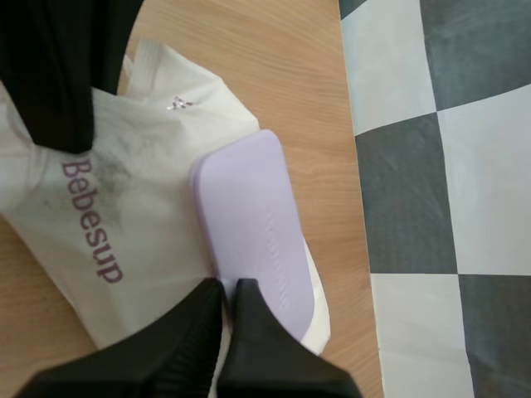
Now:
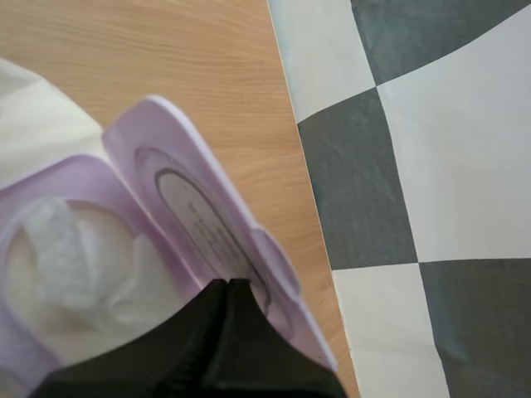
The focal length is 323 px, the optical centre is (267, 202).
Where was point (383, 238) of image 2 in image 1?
[426, 248]
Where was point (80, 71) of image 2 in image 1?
[197, 66]
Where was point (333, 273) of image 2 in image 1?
[371, 276]
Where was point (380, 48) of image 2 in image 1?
[446, 79]
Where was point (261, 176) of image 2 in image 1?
[322, 178]
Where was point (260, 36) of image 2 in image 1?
[332, 54]
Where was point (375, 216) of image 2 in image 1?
[420, 228]
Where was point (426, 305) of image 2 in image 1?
[460, 313]
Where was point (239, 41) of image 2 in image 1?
[315, 57]
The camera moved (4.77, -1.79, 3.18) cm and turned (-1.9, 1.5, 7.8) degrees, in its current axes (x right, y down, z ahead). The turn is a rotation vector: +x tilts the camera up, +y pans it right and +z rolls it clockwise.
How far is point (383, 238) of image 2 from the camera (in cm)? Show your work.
Same point in image 1: (426, 248)
Lens distortion: small
Without the rotation = (426, 248) rotated by (1.9, -1.5, -7.8) degrees = (419, 216)
Disparity in x = 419 − 383 = 36 px
Pixels from centre = 419 − 267 = 152 px
Depth = (focal length × move right − pixels from centre × move ahead) / disparity = (323 × 4.77 − 152 × 3.18) / 36 = (1540.71 − 483.36) / 36 = 1057.35 / 36 = 29.4 cm
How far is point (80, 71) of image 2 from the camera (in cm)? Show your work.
Same point in image 1: (197, 66)
Lens distortion: small
Without the rotation = (197, 66) rotated by (1.9, -1.5, -7.8) degrees = (168, 64)
Disparity in x = 168 − 80 = 88 px
Pixels from centre = 168 − 267 = -99 px
Depth = (focal length × move right − pixels from centre × move ahead) / disparity = (323 × 4.77 − (-99) × 3.18) / 88 = (1540.71 − (-314.82)) / 88 = 1855.53 / 88 = 21.1 cm
